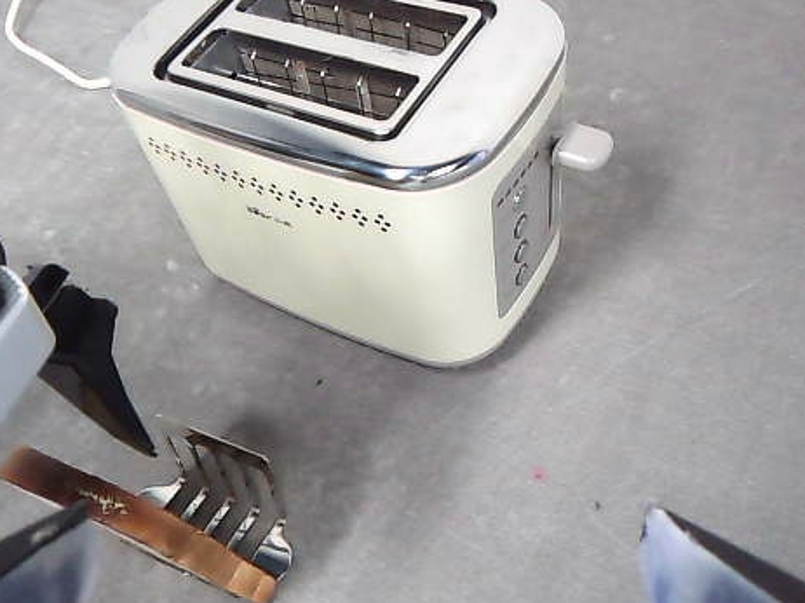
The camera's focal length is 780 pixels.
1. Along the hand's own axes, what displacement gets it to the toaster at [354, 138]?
left: 0.8 centimetres, then up: 4.0 centimetres, then forward: 28.6 centimetres
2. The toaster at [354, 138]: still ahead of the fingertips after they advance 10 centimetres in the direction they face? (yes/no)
yes
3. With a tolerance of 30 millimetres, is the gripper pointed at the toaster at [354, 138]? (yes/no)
no
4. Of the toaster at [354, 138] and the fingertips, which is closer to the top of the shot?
the toaster at [354, 138]
